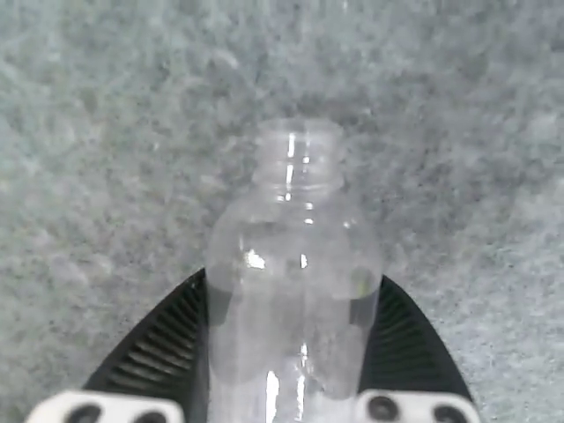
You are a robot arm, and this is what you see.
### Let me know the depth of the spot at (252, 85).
approximately 10.2 cm

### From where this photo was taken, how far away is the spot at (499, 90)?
approximately 10.4 cm

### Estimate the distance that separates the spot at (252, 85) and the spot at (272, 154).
approximately 1.8 cm

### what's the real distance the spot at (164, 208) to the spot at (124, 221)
approximately 1.2 cm

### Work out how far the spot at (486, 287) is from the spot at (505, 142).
approximately 4.6 cm

